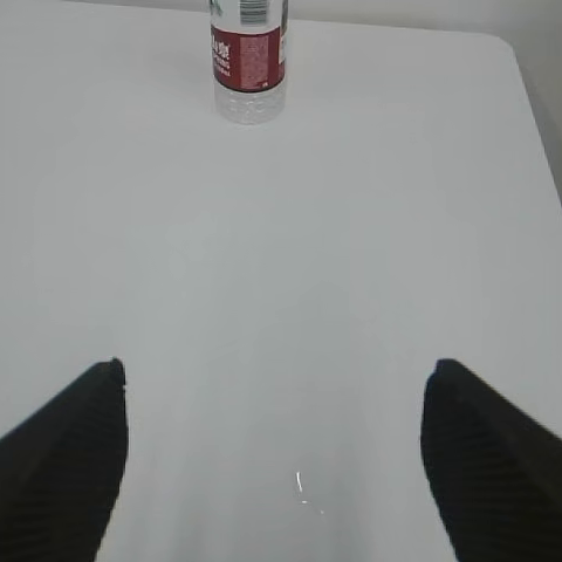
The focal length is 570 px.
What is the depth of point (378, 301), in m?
0.402
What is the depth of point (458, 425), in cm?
10.0
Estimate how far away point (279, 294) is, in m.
0.403
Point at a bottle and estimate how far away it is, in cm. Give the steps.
Location: (249, 28)
Edges: (213, 62), (285, 62)
Apparent span = 285 − 213 = 72 px
Real span ≈ 5.8 cm
Distance from the camera = focal length × real span ÷ apparent span = 570 × 5.8 ÷ 72 = 45.9 cm
